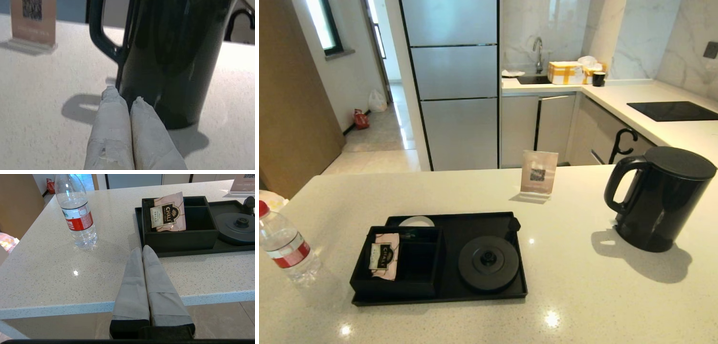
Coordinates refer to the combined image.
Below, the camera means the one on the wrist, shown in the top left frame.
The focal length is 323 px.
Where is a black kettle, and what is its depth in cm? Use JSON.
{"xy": [175, 37], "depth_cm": 40.3}
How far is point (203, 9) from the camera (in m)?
0.38
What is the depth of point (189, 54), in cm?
41.5
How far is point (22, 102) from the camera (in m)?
0.50
